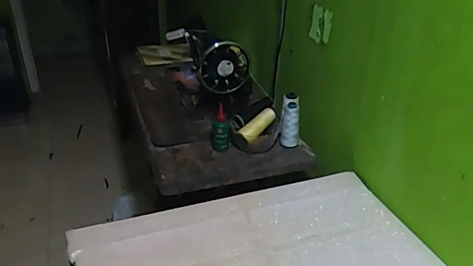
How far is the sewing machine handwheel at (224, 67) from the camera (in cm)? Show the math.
Edges: (223, 40), (223, 94)
True size ≈ 13.5 cm
Size in pixels = 94 - 40 = 54 px
Focal length ≈ 430 px
Depth = focal length · true size / size in pixels = 430 · 13.5 / 54 = 107.5 cm
